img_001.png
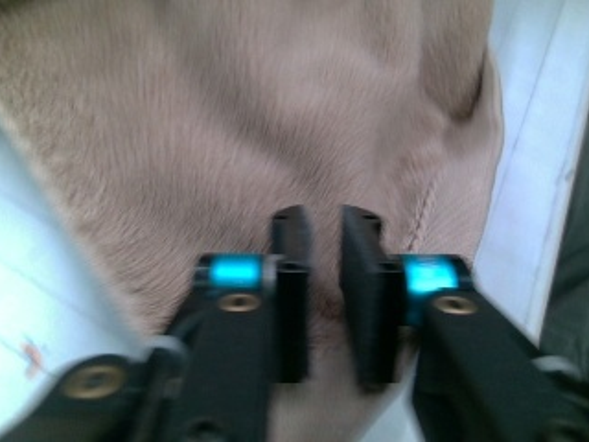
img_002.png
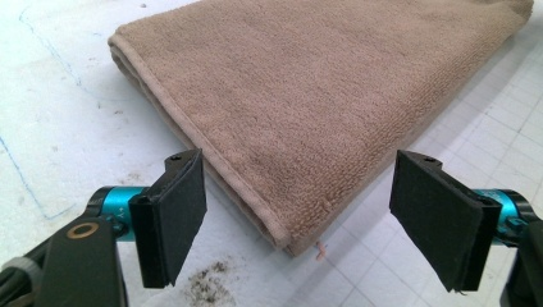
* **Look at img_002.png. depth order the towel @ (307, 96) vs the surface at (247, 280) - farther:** towel @ (307, 96)
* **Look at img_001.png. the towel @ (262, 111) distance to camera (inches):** 6
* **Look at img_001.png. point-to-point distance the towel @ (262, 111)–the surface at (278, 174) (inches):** 1
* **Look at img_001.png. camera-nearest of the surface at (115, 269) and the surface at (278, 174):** surface at (115, 269)
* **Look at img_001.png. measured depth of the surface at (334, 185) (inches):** 5
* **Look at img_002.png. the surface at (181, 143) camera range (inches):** 7
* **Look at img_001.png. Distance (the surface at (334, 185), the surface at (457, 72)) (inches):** 3
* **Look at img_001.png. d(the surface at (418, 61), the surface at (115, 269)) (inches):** 6
